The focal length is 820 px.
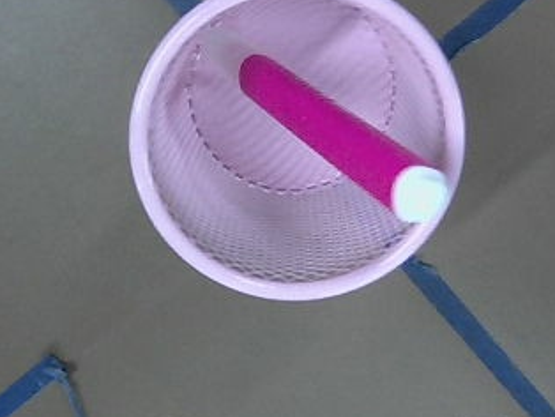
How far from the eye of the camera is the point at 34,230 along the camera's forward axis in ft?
1.090

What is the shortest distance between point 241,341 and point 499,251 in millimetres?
112

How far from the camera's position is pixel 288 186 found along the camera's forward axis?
322 mm

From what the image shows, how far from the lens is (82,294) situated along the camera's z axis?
13.42 inches

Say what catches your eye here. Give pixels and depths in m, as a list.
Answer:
- cup (234, 253): 0.247 m

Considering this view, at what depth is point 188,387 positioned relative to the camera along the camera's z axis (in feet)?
1.162

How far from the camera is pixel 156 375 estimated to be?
35.2 cm

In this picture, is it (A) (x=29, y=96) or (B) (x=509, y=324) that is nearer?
(A) (x=29, y=96)

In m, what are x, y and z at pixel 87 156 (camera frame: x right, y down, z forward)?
(-0.075, -0.021, 0.322)

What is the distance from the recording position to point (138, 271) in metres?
0.338

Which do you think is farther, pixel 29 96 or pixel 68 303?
pixel 68 303

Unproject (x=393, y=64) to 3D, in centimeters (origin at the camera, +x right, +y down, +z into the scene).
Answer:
(4.0, -5.0, 28.5)

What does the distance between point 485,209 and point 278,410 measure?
123 mm

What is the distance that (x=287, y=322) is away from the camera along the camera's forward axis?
0.345 metres

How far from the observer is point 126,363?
35.1 cm

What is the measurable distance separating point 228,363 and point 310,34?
14.2 centimetres

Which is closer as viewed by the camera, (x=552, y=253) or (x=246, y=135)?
(x=246, y=135)

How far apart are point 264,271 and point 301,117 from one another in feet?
0.160
